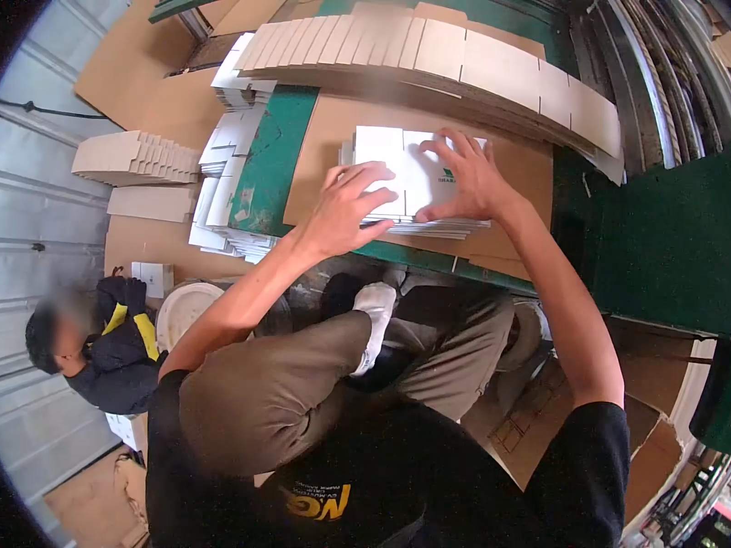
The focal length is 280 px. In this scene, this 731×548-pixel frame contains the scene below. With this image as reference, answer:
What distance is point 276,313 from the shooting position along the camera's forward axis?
899 millimetres

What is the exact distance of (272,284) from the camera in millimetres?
331

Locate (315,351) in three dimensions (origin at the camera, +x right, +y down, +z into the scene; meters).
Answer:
(-0.067, 0.103, 0.361)

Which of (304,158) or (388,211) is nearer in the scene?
(388,211)

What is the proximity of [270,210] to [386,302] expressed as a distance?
334 mm

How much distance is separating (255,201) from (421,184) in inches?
12.10

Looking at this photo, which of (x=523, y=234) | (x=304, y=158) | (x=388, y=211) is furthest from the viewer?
(x=304, y=158)

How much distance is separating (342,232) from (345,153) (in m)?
0.154

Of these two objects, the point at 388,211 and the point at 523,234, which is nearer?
the point at 523,234

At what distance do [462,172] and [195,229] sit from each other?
31.56 inches

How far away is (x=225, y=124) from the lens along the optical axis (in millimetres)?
771

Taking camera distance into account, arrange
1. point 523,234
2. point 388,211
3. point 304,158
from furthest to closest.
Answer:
point 304,158 → point 388,211 → point 523,234

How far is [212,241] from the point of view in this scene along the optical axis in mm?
773

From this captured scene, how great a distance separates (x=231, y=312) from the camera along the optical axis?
31.2cm

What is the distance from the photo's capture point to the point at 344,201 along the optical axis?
1.104 feet

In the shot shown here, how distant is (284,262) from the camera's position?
337 mm

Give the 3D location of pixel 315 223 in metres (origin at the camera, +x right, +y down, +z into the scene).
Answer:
(-0.063, -0.063, 0.343)

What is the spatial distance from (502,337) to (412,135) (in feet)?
1.612

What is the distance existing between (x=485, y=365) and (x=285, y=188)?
0.563 meters

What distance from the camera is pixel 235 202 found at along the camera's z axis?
494mm

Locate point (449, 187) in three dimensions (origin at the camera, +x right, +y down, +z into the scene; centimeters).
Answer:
(11.5, -12.1, 36.4)

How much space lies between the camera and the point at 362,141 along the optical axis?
38.7 cm
